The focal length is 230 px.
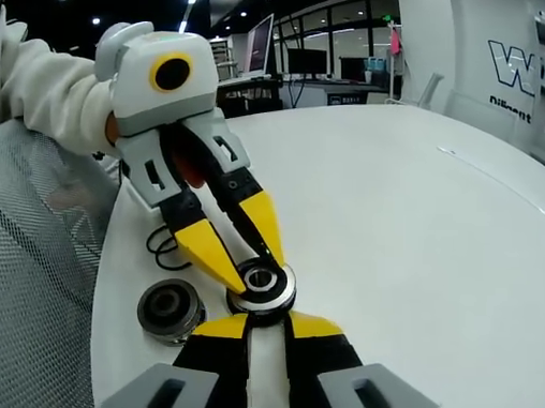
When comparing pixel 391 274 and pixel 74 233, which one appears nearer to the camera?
pixel 391 274

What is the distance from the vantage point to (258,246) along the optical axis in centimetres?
14.7

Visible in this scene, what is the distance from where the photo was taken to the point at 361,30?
2.799 metres

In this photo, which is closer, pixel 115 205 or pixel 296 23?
pixel 115 205

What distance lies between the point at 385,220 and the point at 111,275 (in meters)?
0.256

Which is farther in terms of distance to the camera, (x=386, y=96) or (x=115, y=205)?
(x=386, y=96)

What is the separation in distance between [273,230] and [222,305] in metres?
0.060

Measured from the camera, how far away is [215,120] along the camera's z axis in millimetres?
148

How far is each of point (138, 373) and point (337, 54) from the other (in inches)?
183.94

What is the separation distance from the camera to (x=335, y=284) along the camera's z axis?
14.4 centimetres

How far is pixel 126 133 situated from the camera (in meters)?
0.112

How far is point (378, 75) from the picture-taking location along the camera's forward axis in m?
2.168

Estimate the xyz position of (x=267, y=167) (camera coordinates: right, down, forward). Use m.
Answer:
(-0.006, -0.050, 0.309)

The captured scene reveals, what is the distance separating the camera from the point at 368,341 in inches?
4.16

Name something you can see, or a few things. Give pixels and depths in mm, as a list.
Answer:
- wheel [263, 282]: 128 mm

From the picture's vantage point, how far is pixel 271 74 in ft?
2.354

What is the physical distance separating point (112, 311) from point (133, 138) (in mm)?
126

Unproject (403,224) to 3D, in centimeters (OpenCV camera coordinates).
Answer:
(12.5, 1.9, 19.0)
